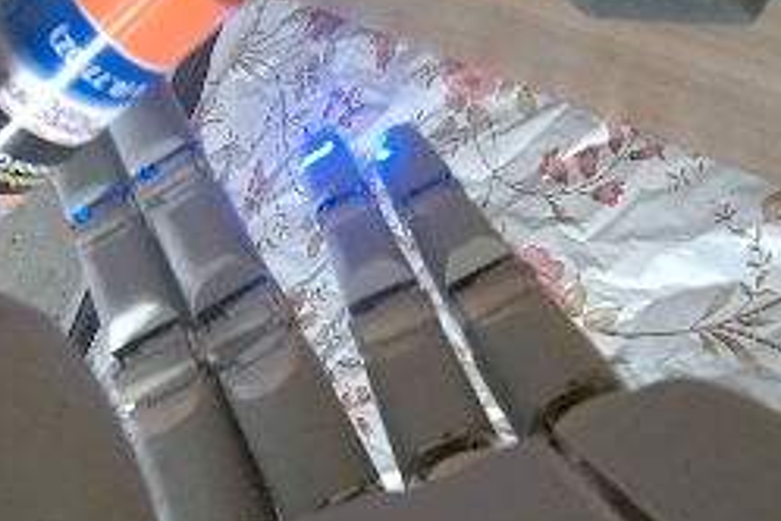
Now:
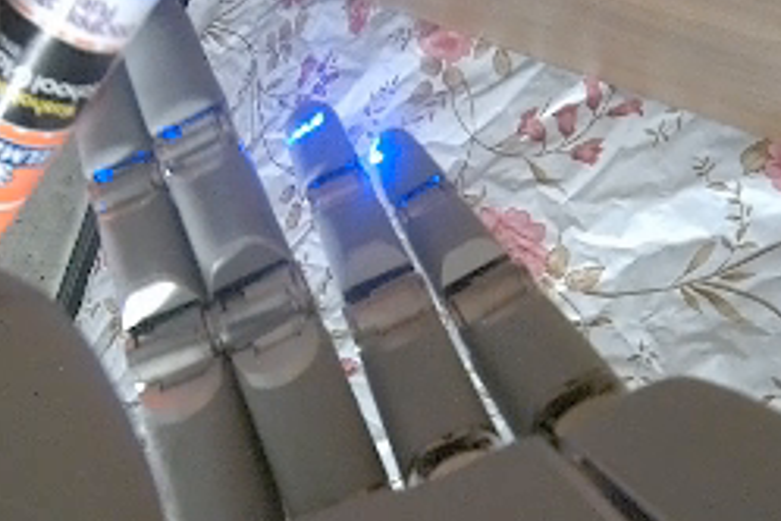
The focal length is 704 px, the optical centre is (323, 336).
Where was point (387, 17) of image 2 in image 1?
[413, 54]
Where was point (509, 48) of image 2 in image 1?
[533, 89]
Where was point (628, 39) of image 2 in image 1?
[652, 86]
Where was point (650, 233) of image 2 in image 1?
[669, 276]
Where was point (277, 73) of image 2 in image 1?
[304, 104]
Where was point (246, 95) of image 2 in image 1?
[271, 124]
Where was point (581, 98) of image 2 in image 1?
[604, 140]
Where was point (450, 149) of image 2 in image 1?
[472, 184]
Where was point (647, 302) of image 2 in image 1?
[664, 345]
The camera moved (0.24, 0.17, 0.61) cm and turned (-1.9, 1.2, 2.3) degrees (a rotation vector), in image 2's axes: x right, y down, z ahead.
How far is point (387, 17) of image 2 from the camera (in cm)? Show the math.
In image 1: (413, 54)
Lens distortion: small, but non-square pixels can throw off triangulation
Depth: about 63.9 cm
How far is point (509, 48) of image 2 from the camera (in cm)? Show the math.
In image 1: (533, 89)
Lens distortion: small, but non-square pixels can throw off triangulation
Depth: about 55.2 cm
